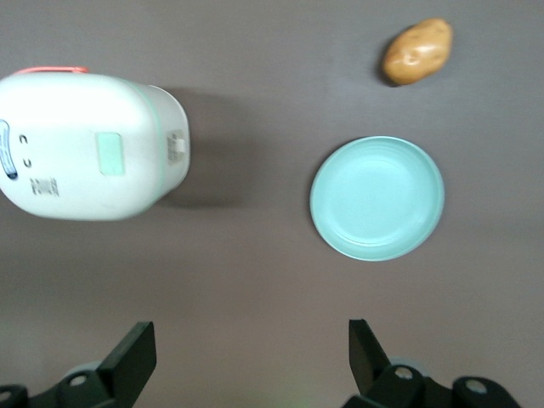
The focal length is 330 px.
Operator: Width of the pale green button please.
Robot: Approximately 25 mm
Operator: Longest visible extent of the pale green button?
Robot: Approximately 44 mm
